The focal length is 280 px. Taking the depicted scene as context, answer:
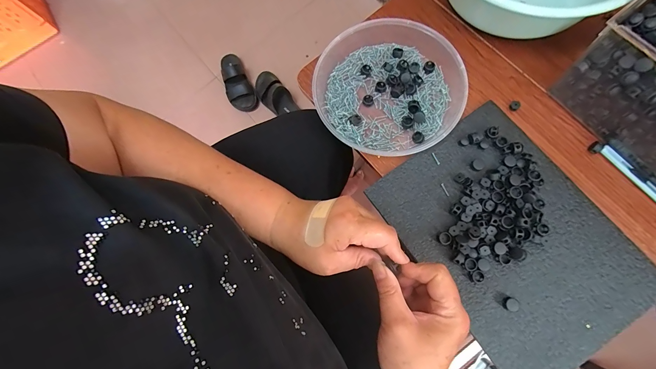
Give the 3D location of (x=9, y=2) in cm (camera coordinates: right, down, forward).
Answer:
(-171.1, -97.6, 151.5)

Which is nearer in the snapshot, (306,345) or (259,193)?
(306,345)

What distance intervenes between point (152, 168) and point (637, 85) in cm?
58.1

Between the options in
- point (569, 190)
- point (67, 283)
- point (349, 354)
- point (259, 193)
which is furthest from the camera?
point (569, 190)

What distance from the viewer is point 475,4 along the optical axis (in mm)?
507

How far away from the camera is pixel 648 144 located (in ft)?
1.263

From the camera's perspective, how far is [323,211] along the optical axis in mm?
257

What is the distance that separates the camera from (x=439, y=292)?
9.58 inches

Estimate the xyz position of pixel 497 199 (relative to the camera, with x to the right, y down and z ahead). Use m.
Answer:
(0.240, 0.022, 0.399)

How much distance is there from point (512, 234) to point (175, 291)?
1.315 feet

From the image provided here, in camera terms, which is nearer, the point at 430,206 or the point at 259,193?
the point at 259,193

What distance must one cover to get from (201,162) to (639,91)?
21.00 inches

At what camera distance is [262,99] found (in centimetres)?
103.6

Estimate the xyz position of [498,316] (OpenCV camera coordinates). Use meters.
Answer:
(0.225, 0.175, 0.373)

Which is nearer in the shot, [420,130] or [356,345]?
[356,345]

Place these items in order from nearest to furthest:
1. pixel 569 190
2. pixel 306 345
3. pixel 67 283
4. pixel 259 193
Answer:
pixel 67 283
pixel 306 345
pixel 259 193
pixel 569 190

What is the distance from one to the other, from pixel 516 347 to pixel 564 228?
17.6 centimetres

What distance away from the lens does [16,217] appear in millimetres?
135

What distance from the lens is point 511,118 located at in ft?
1.475

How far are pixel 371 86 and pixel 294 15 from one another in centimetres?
104.2

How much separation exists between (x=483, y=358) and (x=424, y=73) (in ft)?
1.883

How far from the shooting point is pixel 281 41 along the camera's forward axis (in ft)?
4.602

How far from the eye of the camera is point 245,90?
104.5cm
